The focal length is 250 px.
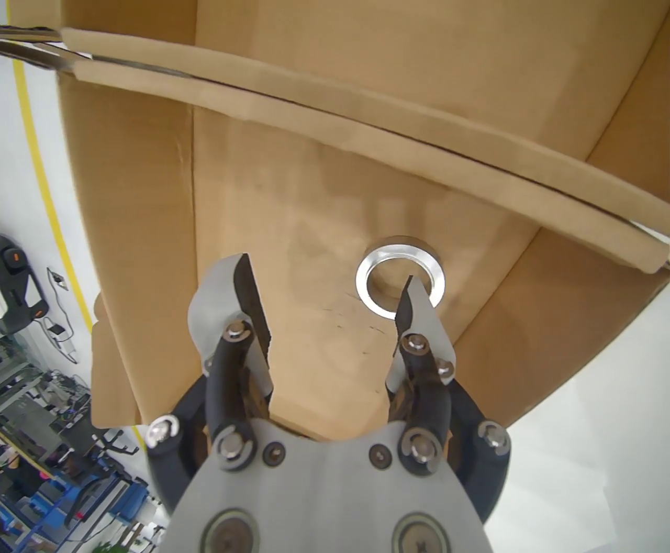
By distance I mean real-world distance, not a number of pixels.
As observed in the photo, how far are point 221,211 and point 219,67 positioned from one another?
0.359 feet

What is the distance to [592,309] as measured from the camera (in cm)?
8.2

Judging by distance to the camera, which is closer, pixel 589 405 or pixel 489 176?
pixel 489 176

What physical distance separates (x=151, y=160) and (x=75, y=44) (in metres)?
0.06

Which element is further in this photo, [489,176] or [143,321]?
[143,321]

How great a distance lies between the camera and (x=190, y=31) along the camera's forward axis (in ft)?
0.40

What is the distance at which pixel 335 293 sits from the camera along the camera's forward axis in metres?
0.17

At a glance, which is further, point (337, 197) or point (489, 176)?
point (337, 197)

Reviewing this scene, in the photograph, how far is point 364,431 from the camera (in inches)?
9.46

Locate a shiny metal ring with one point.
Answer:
(400, 284)

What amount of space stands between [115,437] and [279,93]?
394.4 cm

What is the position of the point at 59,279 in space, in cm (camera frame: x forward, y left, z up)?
(156.2, 178.8, 0.5)

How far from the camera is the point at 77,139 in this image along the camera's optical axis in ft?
0.35

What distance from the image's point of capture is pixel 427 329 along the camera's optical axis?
9.6 centimetres

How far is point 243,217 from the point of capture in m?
0.17

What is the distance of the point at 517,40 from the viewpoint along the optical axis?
0.298 feet

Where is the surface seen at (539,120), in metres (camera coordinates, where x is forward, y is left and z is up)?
(0.101, -0.092, 0.069)

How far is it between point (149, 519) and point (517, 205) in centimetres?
598.0
